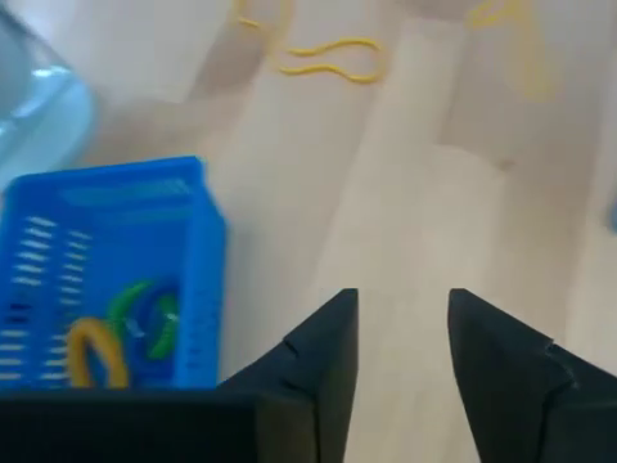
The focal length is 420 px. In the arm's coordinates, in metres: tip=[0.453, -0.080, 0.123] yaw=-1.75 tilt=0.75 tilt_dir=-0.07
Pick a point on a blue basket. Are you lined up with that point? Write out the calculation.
Blue basket: at (109, 226)
Going straight down, the gripper lands at: (408, 359)
Error right in the picture ≈ -0.187 m
Error up in the picture ≈ 0.085 m
Picture right, in the arm's axes = (cos(yaw), sin(yaw)) = (cos(-1.75), sin(-1.75)) = (-0.178, -0.984)
Picture up, in the arm's axes = (-sin(yaw), cos(yaw)) = (0.984, -0.178)
Move = error right × picture right + error up × picture up = -0.187 × (-0.178, -0.984) + 0.085 × (0.984, -0.178) = (0.117, 0.169) m
New position = tip + move = (0.453, -0.080) + (0.117, 0.169) = (0.570, 0.089) m
Length of the move = √(0.117² + 0.169²) = 0.206 m
Lined up (within 0.02 m)? 0.206 ≥ 0.02, so no
